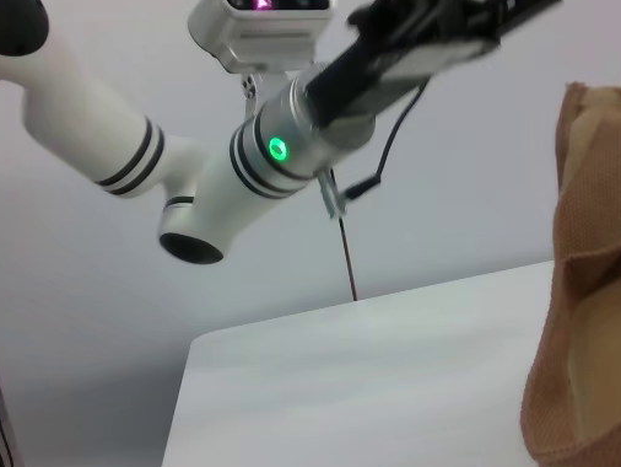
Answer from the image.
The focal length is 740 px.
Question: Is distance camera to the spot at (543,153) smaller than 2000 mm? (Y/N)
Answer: Y

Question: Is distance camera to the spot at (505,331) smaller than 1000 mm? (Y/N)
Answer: Y

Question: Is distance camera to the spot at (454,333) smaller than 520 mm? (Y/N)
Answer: N

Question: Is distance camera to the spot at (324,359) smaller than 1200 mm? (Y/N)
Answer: Y

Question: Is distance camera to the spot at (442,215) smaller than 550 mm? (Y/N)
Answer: N

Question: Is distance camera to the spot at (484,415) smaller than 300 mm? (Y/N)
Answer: N

